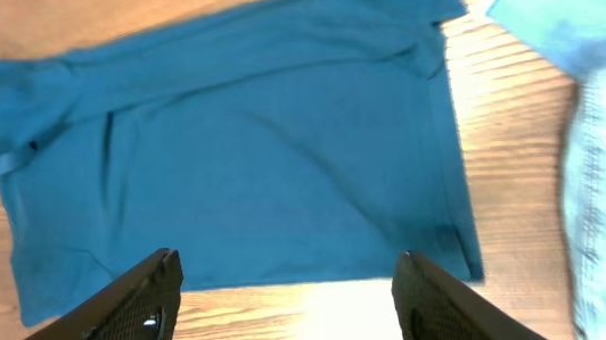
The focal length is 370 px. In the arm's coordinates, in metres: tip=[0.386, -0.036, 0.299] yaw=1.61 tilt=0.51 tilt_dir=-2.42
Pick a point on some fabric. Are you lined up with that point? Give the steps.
Fabric: at (574, 3)
Going straight down, the gripper lands at: (385, 155)
Gap right in the image ≈ 0.161 m
Gap up in the image ≈ 0.141 m
Image right, in the arm's axes = (cos(yaw), sin(yaw)) = (cos(1.61), sin(1.61)) = (-0.039, 0.999)
Image up, in the arm's axes = (-sin(yaw), cos(yaw)) = (-0.999, -0.039)
Move = gap right × image right + gap up × image up = 0.161 × (-0.039, 0.999) + 0.141 × (-0.999, -0.039) = (-0.147, 0.155) m
Goal = tip + move = (0.386, -0.036) + (-0.147, 0.155) = (0.239, 0.119) m
Distance to move = √((-0.147)² + 0.155²) = 0.214 m
Lined up (within 0.02 m)? 0.214 ≥ 0.02, so no
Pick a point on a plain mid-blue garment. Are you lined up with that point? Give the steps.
Plain mid-blue garment: at (235, 139)
Going straight down, the gripper lands at: (385, 155)
Gap right in the image ≈ -0.179 m
Gap up in the image ≈ 0.013 m
Image right, in the arm's axes = (cos(yaw), sin(yaw)) = (cos(1.61), sin(1.61)) = (-0.039, 0.999)
Image up, in the arm's axes = (-sin(yaw), cos(yaw)) = (-0.999, -0.039)
Move = gap right × image right + gap up × image up = -0.179 × (-0.039, 0.999) + 0.013 × (-0.999, -0.039) = (-0.006, -0.179) m
Goal = tip + move = (0.386, -0.036) + (-0.006, -0.179) = (0.380, -0.215) m
Distance to move = √((-0.006)² + (-0.179)²) = 0.179 m
Lined up (within 0.02 m)? 0.179 ≥ 0.02, so no
